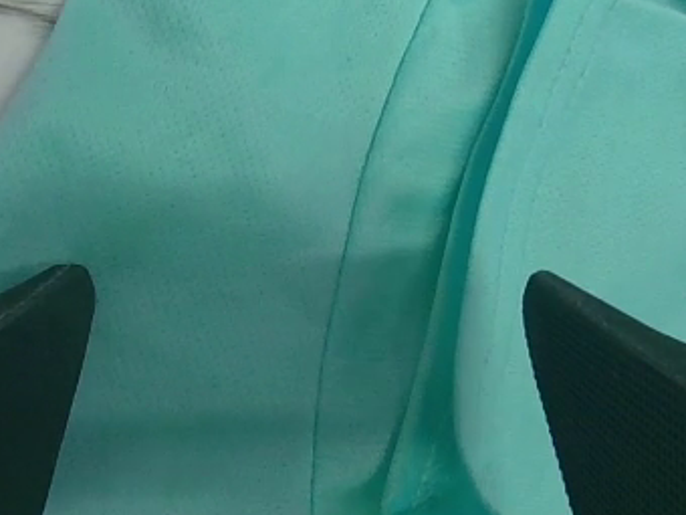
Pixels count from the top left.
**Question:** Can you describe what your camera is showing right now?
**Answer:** I see a close-up of mint-green fabric with seams and a fold running down it, with two dark gripper fingers at the left and right edges.

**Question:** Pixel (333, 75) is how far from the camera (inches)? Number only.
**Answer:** 6.5

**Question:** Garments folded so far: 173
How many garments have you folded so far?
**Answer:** I have folded 173 garments so far.

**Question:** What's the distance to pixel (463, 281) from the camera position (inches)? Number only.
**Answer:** 7.1

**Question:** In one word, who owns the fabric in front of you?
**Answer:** Unknown

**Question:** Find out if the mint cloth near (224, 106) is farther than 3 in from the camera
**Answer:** yes

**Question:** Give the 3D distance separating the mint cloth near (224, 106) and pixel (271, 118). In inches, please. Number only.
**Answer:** 0.4

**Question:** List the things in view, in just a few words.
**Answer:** Mint-green fabric, two dark gripper fingers

